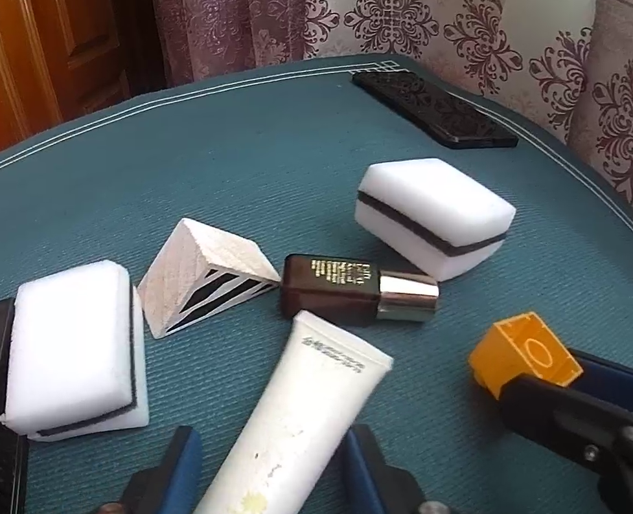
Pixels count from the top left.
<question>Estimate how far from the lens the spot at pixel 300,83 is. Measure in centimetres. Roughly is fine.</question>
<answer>37</answer>
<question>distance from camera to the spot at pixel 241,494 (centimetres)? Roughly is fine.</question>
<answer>9</answer>
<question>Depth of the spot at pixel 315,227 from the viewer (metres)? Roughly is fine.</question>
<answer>0.20</answer>
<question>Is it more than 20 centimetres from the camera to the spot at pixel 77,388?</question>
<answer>nope</answer>
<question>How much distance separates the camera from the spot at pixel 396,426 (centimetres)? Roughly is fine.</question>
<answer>12</answer>
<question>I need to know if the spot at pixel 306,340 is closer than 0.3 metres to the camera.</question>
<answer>yep</answer>
